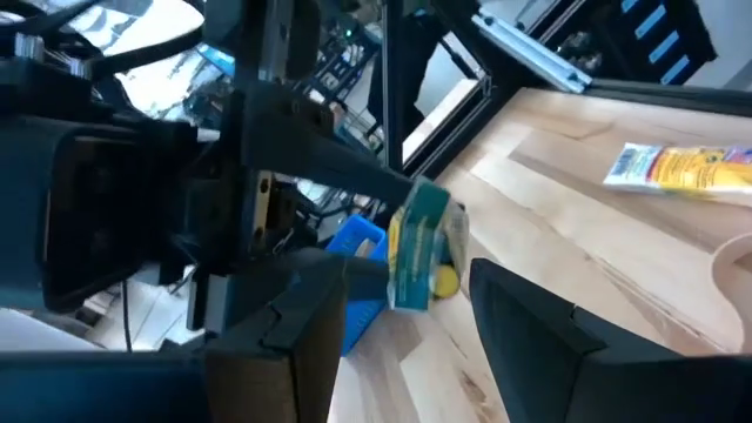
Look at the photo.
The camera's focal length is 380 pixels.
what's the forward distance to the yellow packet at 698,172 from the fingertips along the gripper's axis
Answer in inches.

5.0 in from the fingertips.

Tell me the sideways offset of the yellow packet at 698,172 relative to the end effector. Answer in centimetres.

Should be 18.3 cm to the right.

